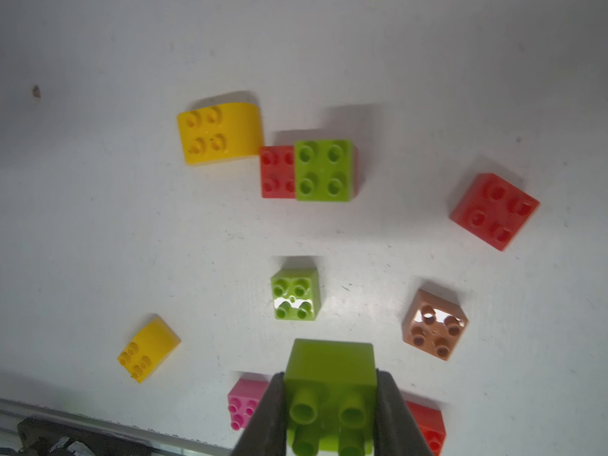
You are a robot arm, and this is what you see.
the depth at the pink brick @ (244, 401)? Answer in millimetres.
212 millimetres.
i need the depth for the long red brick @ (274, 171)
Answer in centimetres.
16.9 centimetres.
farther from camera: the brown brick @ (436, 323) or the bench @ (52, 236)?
The bench.
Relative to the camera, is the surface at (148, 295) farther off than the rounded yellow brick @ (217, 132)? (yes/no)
Yes.
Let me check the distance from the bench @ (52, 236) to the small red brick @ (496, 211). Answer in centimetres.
37.2 centimetres.
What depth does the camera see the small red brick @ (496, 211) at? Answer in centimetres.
14.3 centimetres.
